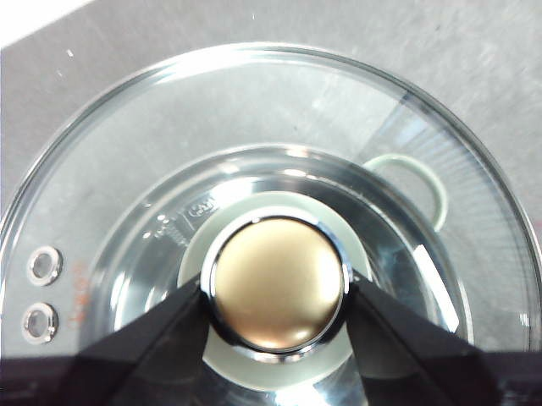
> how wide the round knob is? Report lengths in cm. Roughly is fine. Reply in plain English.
Around 4 cm across.
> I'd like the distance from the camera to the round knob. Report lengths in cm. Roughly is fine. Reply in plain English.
Somewhere near 11 cm.
